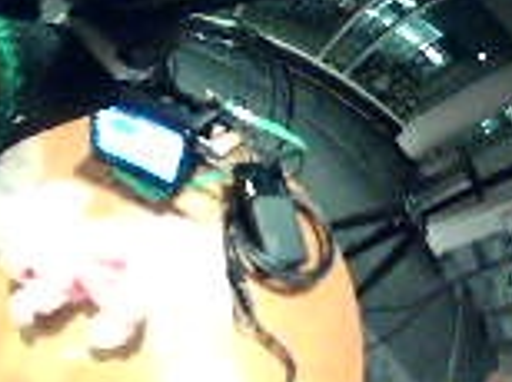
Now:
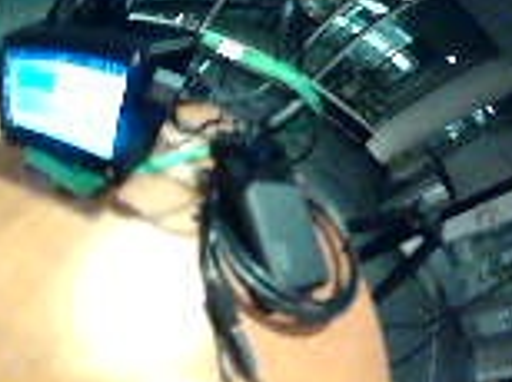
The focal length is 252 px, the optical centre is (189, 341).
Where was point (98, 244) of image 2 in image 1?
[162, 232]
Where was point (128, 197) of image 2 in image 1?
[181, 205]
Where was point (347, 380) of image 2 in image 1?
[323, 331]
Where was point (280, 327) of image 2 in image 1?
[274, 289]
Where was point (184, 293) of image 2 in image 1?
[214, 268]
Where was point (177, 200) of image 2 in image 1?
[211, 208]
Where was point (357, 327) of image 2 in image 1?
[335, 294]
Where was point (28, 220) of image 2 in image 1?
[119, 215]
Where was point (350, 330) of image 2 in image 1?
[329, 296]
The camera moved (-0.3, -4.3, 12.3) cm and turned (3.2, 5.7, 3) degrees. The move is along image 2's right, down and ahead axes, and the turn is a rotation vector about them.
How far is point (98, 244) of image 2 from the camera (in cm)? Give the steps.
In image 1: (162, 232)
Lens distortion: too large to triangulate
Depth ≈ 16.3 cm
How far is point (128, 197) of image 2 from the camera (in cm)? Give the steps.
In image 1: (181, 205)
Lens distortion: too large to triangulate
Depth ≈ 17.6 cm
